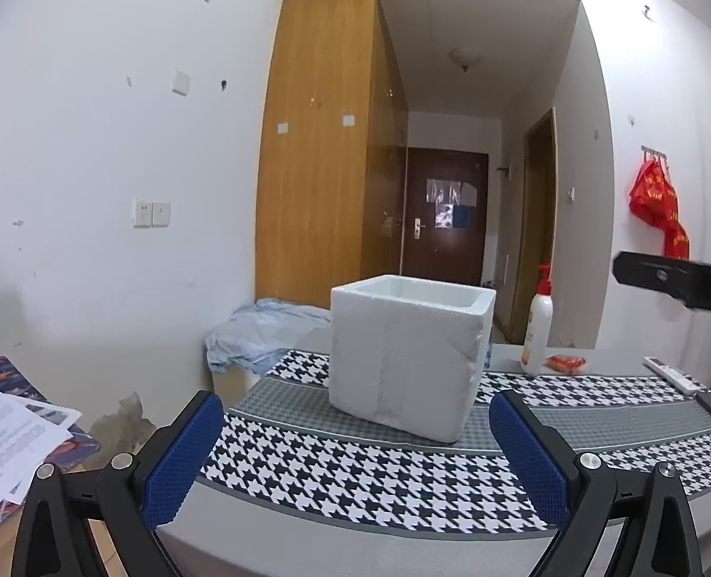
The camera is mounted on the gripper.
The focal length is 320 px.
Input: For this image, determine the depth of pixel column 398, row 329. (in centimeters)
Output: 34 centimetres
Input: Give an estimate of the distance between pixel column 398, row 329 and pixel column 491, row 218. (in centimeters)
Output: 391 centimetres
Input: distance camera pixel column 379, row 286
(in centimeters)
Output: 46 centimetres
